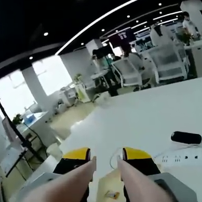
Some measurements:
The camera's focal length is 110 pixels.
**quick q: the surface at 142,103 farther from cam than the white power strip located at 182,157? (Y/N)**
Y.

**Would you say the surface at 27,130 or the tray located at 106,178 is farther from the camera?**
surface at 27,130

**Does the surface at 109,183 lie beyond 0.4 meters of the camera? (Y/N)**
N.

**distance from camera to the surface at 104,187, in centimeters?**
26.2

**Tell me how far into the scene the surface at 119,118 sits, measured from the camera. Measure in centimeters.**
62.9

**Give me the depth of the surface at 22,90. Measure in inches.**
145.4

